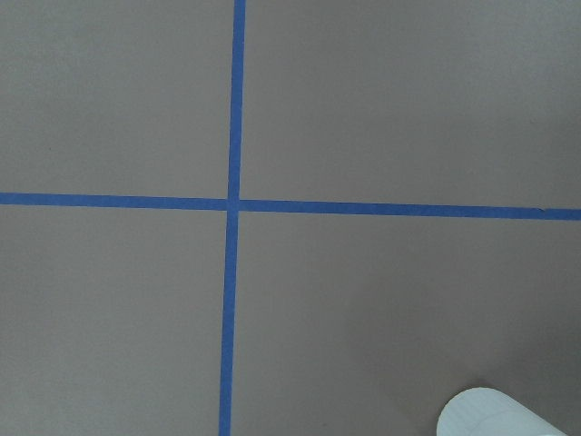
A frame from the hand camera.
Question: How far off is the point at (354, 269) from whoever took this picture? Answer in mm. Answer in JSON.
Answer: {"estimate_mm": 360}

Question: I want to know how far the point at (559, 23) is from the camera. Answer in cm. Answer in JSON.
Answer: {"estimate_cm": 37.1}

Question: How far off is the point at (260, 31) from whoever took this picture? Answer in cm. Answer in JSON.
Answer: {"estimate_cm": 36.7}

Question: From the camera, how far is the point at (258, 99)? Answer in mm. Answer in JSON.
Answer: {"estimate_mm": 365}

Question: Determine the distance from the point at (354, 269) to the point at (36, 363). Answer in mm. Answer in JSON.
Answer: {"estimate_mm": 279}

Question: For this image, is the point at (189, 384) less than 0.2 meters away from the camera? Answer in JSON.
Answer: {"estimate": false}

